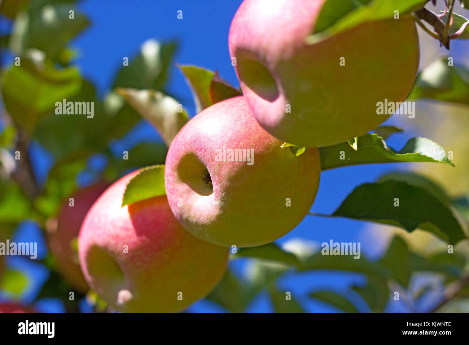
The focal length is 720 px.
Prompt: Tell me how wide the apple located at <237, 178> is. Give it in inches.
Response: 2.9in

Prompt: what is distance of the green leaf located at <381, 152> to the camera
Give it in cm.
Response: 35.5cm

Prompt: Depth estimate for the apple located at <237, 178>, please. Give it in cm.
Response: 34.2cm

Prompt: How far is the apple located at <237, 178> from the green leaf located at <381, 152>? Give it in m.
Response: 0.073m

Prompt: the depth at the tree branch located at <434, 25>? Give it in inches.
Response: 12.4in

